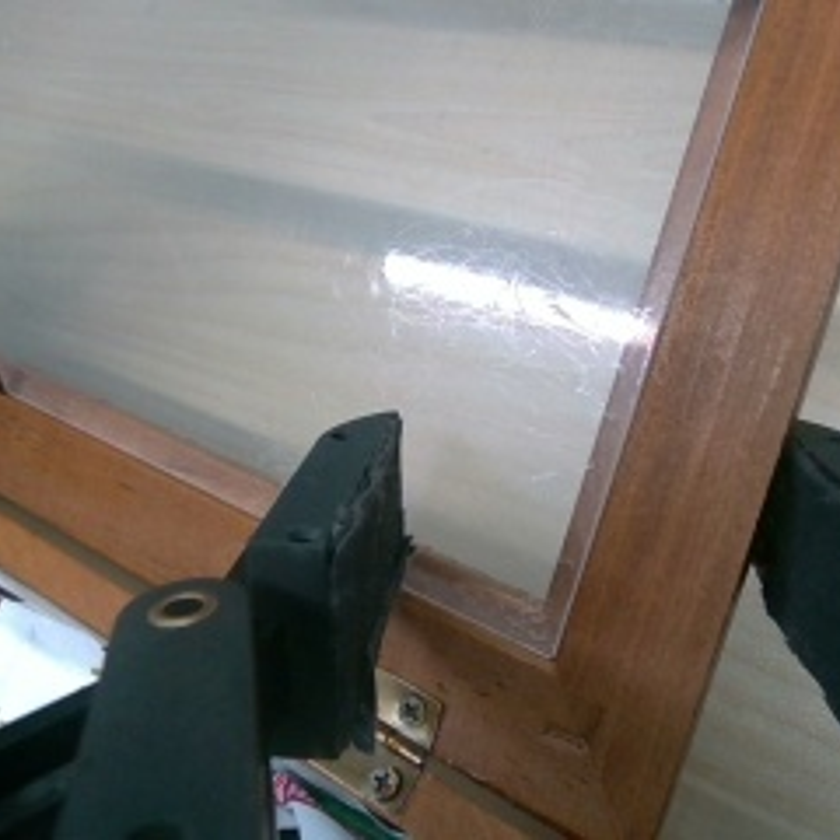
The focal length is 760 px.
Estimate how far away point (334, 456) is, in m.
0.090
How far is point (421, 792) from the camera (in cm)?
9.6
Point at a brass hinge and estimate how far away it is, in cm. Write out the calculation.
Position in the image: (376, 778)
Opposite edges: (355, 791), (422, 693)
Size in pixels = √((422 − 355)² + (791 − 693)²) = 119 px
Actual size ≈ 1.3 cm
Distance from the camera = focal length × actual size ÷ size in pixels = 760 × 1.3 ÷ 119 = 8.3 cm
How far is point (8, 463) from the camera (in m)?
0.149
